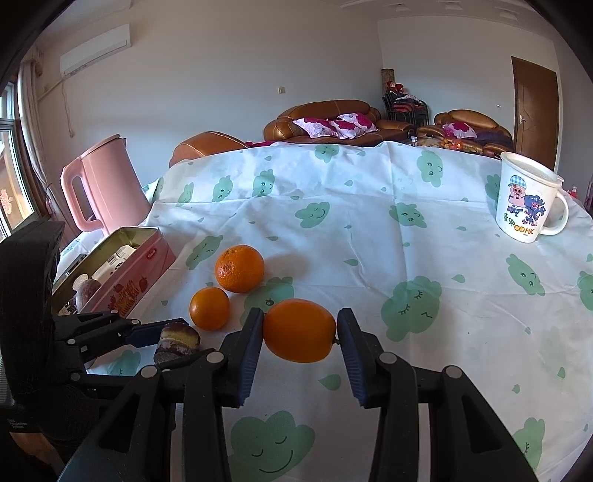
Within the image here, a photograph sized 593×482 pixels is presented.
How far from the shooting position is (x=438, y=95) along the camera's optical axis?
2644 millimetres

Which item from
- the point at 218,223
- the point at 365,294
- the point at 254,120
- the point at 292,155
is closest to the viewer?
the point at 365,294

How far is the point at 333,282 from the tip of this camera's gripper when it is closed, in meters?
0.076

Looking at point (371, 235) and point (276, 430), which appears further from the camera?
point (371, 235)

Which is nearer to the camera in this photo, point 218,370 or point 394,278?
point 218,370

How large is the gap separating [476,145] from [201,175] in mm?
3042

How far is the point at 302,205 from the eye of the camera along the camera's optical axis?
0.325m

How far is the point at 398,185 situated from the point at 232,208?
268 mm

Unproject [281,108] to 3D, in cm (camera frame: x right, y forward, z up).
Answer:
(-23.6, 248.9, 189.5)

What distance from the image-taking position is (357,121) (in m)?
2.537

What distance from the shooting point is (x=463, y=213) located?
25.2 centimetres

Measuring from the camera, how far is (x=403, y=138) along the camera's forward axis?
265.8 cm

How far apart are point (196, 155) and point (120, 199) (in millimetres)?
1013

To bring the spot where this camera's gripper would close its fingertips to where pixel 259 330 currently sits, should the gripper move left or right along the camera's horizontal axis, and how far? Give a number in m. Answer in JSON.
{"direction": "left", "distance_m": 0.021}

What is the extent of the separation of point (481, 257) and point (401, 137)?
126.28 inches

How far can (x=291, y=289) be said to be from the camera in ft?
0.653

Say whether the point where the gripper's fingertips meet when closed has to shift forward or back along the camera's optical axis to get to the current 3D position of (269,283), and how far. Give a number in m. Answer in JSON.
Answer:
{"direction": "forward", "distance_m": 0.081}

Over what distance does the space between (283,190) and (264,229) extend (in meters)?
0.112

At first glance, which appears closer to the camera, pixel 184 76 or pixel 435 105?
pixel 184 76

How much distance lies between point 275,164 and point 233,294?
27.2 centimetres

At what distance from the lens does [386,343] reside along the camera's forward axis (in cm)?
14.1

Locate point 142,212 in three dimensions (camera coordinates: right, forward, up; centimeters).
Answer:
(-35.6, 42.2, 9.8)

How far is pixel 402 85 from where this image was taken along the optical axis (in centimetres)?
305.8

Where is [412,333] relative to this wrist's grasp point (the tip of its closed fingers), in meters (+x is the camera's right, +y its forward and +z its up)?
(0.080, 0.013, -0.019)

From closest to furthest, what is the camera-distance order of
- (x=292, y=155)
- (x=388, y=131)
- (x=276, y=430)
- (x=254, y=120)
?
(x=276, y=430) → (x=292, y=155) → (x=254, y=120) → (x=388, y=131)

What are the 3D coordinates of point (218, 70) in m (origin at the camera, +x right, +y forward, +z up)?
(-0.905, 1.797, 2.068)

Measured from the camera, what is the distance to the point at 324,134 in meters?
2.177
